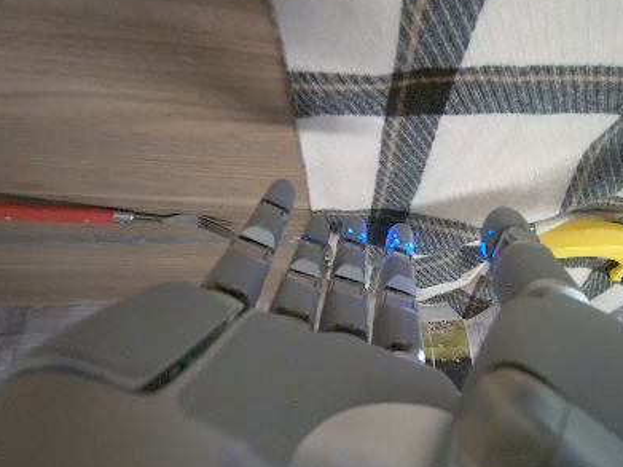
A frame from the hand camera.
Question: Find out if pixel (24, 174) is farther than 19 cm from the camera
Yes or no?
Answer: Yes.

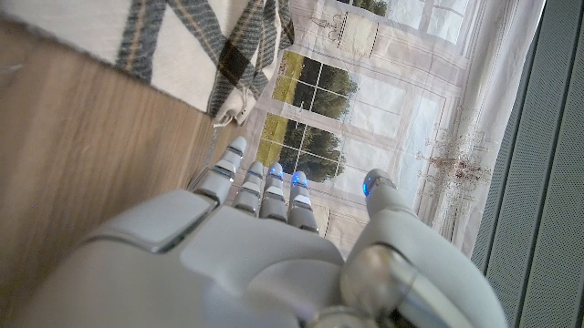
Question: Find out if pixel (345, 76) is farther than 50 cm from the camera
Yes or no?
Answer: Yes.

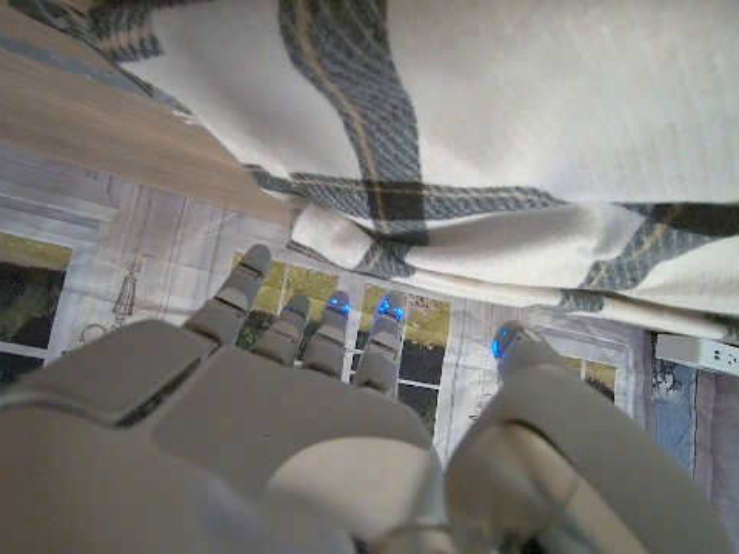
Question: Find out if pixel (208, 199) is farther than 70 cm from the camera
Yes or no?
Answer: No.

